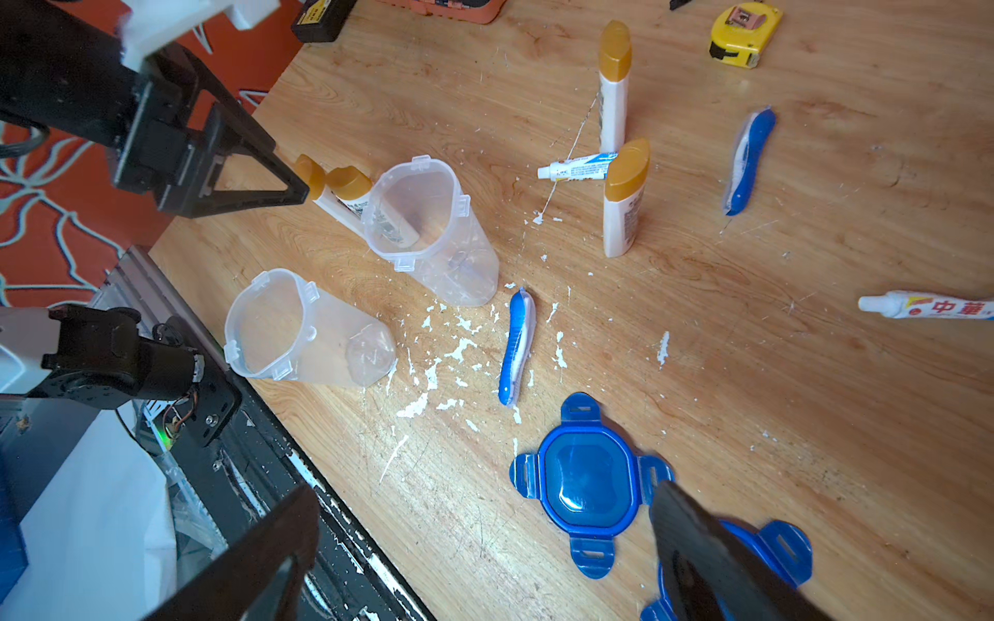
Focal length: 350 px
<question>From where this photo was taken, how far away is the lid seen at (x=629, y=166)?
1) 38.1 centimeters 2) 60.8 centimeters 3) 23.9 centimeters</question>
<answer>3</answer>
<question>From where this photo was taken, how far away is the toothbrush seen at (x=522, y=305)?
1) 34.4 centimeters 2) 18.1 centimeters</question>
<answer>1</answer>
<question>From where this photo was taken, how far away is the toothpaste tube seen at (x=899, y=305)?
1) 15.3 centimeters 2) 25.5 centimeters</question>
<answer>2</answer>
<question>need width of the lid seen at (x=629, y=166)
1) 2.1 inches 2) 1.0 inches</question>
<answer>2</answer>
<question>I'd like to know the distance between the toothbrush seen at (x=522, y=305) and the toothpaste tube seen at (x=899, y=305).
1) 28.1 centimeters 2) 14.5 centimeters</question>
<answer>1</answer>
